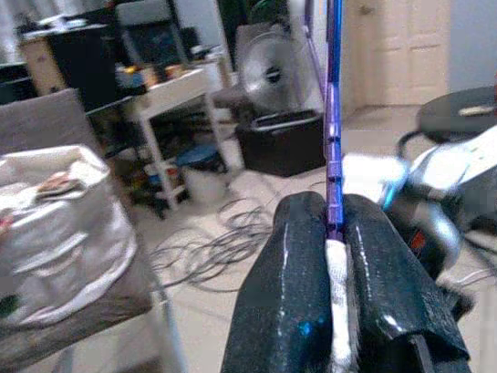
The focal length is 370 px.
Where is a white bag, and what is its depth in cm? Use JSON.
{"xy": [67, 243], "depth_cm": 83.0}
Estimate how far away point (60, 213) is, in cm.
80.7
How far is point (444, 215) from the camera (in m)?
0.263
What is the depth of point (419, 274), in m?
0.067
